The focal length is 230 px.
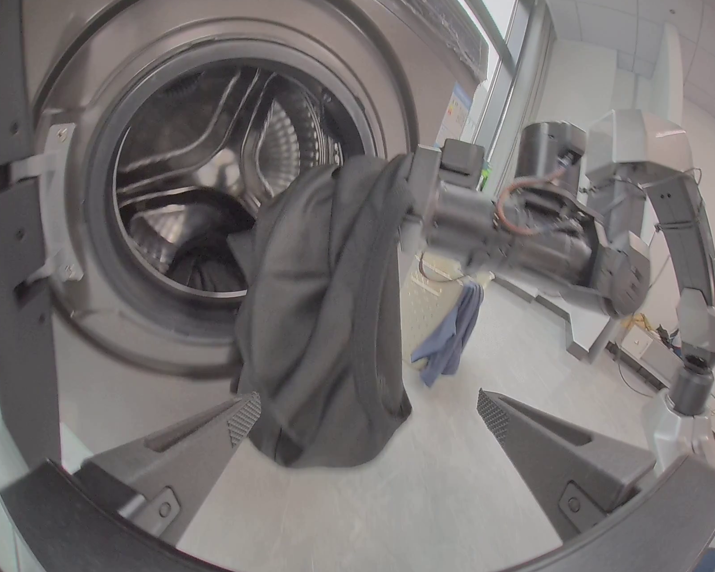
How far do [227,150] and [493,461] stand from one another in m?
0.997

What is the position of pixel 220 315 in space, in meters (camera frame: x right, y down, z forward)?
(-0.180, 0.040, 0.277)

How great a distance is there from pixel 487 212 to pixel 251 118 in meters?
0.469

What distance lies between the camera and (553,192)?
0.123 meters

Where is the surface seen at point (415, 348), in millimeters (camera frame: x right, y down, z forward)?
(192, 210, 745)

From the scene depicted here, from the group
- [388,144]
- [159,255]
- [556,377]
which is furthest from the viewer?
[556,377]

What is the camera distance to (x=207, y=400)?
29.0cm

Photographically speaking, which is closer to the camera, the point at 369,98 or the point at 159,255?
the point at 369,98

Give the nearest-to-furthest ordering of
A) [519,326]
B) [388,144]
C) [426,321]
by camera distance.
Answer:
[388,144]
[426,321]
[519,326]

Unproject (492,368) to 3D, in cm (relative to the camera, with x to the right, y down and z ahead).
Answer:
(58.9, 36.9, 89.4)

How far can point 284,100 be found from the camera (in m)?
0.400

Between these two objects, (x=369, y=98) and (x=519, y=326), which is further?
(x=519, y=326)

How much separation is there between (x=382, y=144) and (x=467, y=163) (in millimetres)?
146

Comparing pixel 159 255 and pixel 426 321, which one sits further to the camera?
pixel 426 321

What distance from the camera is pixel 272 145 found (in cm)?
43.7

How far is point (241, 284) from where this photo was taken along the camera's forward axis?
431mm

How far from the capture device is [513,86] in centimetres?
133.7

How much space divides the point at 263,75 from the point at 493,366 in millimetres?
1258

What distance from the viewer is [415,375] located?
750mm

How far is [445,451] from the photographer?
50.9 centimetres

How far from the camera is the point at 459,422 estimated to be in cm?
60.2

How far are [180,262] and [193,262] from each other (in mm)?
30

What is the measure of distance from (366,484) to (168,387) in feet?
1.398
